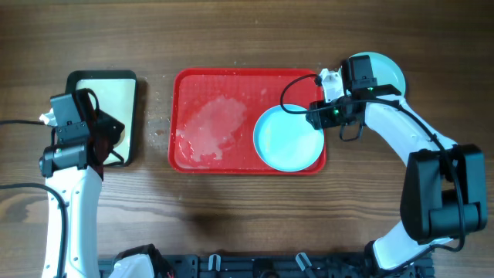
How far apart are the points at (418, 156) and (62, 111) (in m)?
0.526
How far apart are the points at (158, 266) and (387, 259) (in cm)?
43.8
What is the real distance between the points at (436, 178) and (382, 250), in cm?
25.4
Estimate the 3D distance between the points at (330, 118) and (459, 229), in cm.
39.3
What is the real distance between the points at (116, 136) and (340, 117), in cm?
47.5
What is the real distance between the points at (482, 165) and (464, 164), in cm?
2.8
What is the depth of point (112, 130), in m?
0.694
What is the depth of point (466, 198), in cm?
47.2
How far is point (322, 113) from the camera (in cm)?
80.6
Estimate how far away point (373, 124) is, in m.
0.626
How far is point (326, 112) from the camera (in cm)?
81.0
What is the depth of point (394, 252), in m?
0.608
